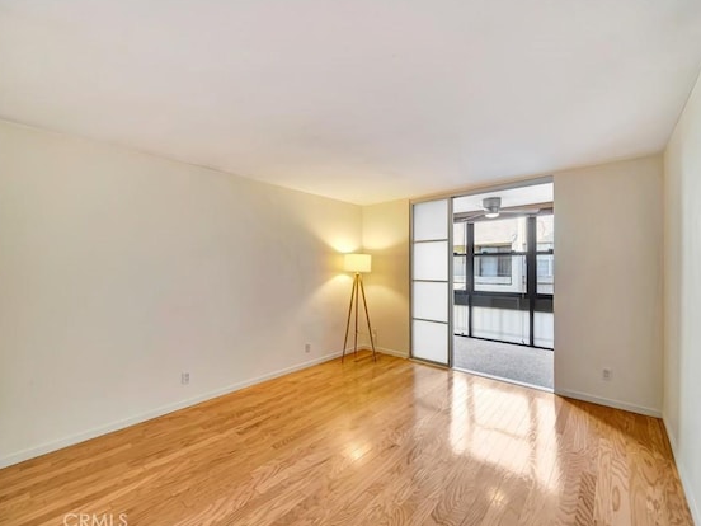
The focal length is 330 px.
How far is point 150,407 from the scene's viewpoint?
9.46 ft

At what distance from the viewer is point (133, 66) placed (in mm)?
1635

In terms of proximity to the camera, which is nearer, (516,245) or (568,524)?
(568,524)

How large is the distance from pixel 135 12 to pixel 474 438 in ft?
11.0

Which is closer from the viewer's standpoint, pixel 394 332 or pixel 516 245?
pixel 394 332

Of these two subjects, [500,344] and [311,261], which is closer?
[311,261]

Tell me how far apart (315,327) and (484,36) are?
3.75 metres

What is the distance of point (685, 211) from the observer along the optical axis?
230 cm

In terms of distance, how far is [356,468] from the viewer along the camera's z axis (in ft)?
7.43

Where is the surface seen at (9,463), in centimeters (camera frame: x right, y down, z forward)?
(-235, 138, 213)

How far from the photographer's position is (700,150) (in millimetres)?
1937

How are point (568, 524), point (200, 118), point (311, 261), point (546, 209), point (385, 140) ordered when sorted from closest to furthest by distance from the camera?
point (568, 524) → point (200, 118) → point (385, 140) → point (311, 261) → point (546, 209)

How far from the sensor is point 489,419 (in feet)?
9.95

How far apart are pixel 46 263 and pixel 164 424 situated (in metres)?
1.61

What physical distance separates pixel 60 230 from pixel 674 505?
440 cm

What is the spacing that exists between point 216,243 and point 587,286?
3.85 metres

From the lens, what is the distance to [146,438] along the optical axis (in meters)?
2.56

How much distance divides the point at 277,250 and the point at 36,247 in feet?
7.37

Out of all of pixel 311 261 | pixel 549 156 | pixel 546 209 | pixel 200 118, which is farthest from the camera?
pixel 546 209

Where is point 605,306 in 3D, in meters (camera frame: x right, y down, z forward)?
(2.50, 0.43, 3.43)

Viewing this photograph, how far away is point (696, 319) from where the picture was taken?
79.3 inches

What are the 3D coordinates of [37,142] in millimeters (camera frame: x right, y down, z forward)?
(-2317, -885, 2289)

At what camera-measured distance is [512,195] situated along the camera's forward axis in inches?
200
